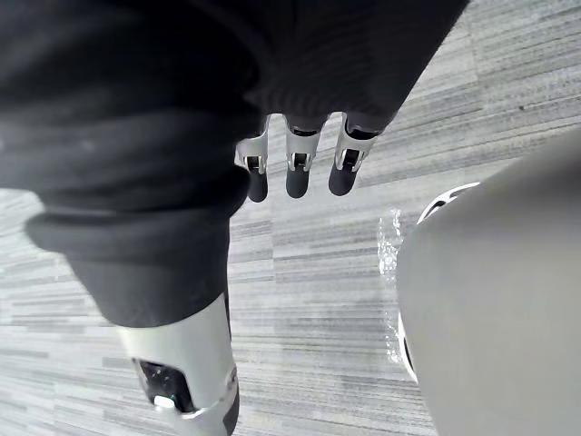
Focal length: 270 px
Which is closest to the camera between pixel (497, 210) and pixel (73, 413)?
Pixel (497, 210) is the nearer one.
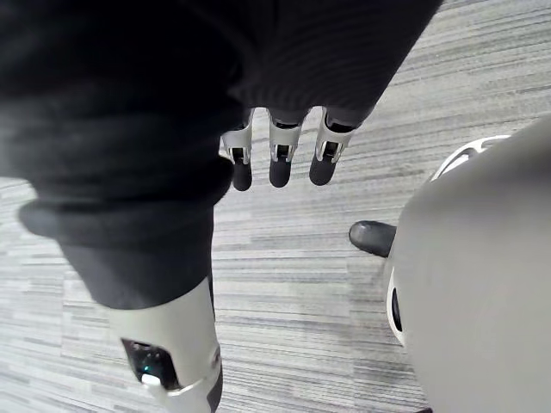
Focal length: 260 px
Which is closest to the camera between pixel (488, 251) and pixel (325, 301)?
Pixel (488, 251) is the nearer one.
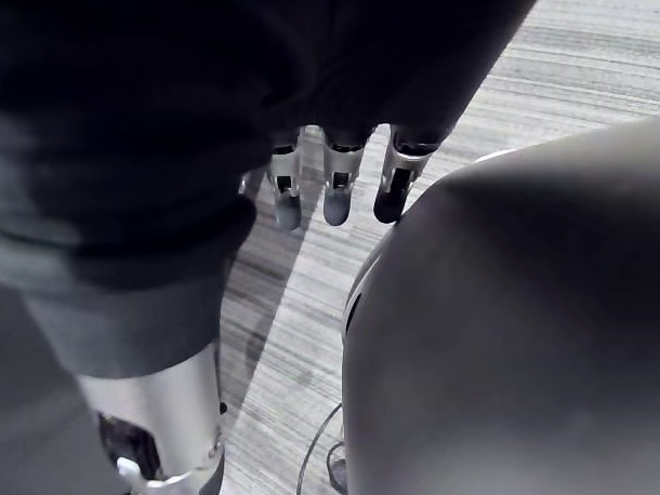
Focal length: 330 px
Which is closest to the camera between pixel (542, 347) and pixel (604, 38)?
Pixel (542, 347) is the nearer one.
